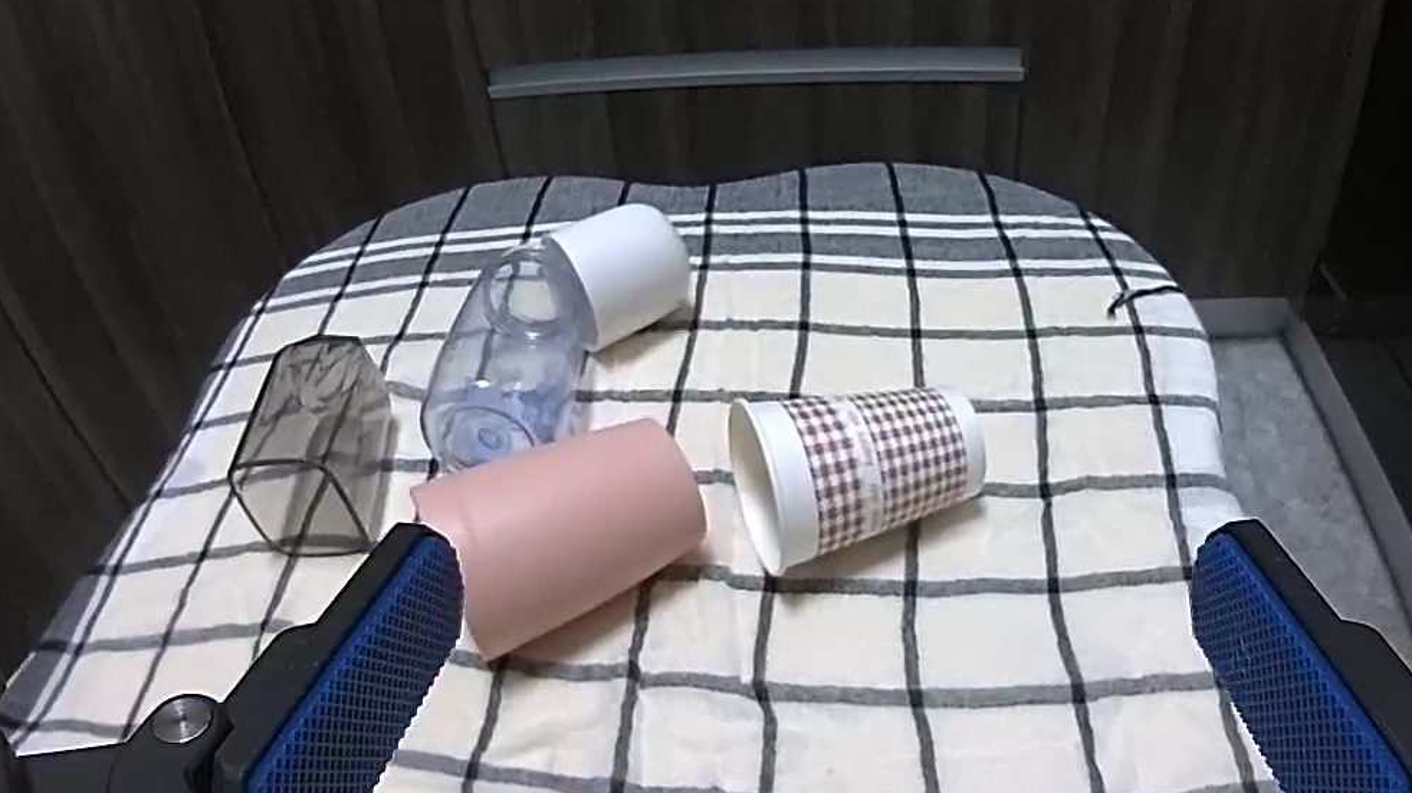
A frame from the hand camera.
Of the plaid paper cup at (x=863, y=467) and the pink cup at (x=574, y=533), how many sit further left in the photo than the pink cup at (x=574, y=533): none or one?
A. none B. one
A. none

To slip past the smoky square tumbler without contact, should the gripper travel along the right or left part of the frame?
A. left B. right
B. right

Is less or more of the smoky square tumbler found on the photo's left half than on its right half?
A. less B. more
B. more

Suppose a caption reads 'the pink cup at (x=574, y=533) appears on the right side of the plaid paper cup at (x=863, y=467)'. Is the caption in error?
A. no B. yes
B. yes

